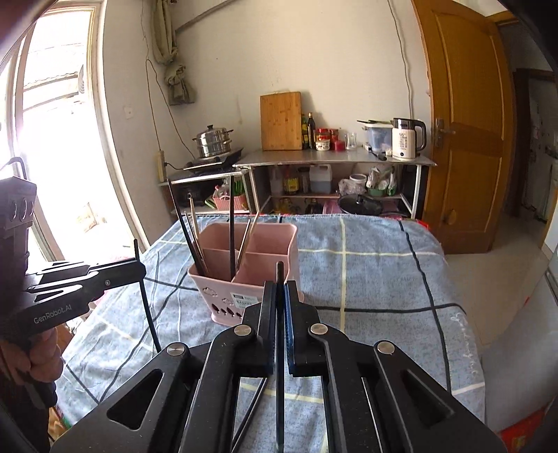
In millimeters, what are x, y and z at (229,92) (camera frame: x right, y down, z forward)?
(-376, -1114, 1394)

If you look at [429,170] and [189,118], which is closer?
[429,170]

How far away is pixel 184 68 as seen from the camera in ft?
4.126

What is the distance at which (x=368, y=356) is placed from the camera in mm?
66

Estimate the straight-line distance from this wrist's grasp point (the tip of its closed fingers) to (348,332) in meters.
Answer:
0.215

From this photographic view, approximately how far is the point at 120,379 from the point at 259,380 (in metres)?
0.242

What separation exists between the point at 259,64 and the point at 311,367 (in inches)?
69.28

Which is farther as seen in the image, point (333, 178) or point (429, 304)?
point (333, 178)

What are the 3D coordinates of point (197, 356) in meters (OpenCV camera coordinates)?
(-0.031, 0.047, 0.068)

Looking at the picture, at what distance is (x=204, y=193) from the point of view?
1512 millimetres

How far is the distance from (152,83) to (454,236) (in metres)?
2.544

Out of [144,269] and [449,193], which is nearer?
[144,269]

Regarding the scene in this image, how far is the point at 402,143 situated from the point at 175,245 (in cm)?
115.6

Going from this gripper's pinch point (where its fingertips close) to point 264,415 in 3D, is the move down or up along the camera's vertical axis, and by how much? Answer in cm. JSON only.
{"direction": "down", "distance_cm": 18.6}

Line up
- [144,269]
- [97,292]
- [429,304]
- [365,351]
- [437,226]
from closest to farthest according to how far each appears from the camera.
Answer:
[365,351]
[97,292]
[144,269]
[429,304]
[437,226]

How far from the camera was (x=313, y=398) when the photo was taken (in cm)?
20.6

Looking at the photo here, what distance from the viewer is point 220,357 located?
0.063m

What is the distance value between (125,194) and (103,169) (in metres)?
0.256

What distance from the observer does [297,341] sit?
74 millimetres

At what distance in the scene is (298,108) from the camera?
131.8 centimetres

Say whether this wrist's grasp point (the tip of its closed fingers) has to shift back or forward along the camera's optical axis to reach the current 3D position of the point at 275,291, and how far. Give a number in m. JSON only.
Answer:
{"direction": "back", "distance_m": 0.020}

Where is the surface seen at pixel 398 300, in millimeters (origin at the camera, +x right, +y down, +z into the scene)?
(206, 113, 311)

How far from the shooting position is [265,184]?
150.7cm

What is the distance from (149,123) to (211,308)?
4.955ft

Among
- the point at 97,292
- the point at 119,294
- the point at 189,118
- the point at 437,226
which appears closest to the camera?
the point at 97,292

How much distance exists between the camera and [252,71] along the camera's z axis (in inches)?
50.12

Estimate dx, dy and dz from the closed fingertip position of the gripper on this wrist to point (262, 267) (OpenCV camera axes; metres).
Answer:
(-0.022, 0.009, 0.162)
